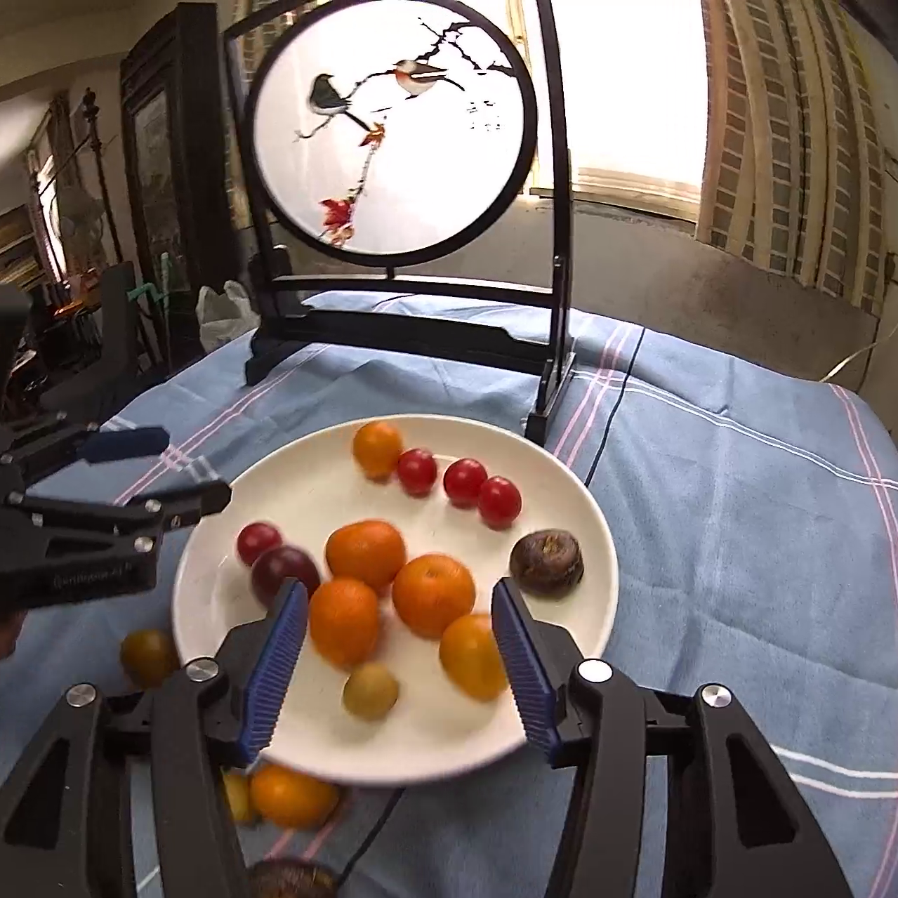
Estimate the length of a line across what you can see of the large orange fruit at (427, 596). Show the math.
Real span ≈ 4.1 cm
Edge pixels: (401, 619), (464, 566)
Span in the image = sqrt((464 - 401)^2 + (619 - 566)^2) = 82 px
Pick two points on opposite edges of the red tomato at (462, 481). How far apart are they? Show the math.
Real span ≈ 3.2 cm
Edge pixels: (453, 504), (472, 459)
Span in the image = sqrt((472 - 453)^2 + (504 - 459)^2) = 49 px
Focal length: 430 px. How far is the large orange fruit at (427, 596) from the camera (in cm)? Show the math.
Distance = focal length * real span / span in the image = 430 * 4.1 / 82 = 21.5 cm
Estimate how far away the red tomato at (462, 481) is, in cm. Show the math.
Distance = focal length * real span / span in the image = 430 * 3.2 / 49 = 28.1 cm
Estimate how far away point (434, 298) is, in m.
0.595
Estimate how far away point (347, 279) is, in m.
0.420
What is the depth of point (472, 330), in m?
0.392
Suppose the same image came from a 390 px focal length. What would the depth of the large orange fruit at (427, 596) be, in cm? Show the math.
Distance = focal length * real span / span in the image = 390 * 4.1 / 82 = 19.5 cm
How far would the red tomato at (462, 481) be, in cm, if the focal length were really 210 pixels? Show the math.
Distance = focal length * real span / span in the image = 210 * 3.2 / 49 = 13.7 cm
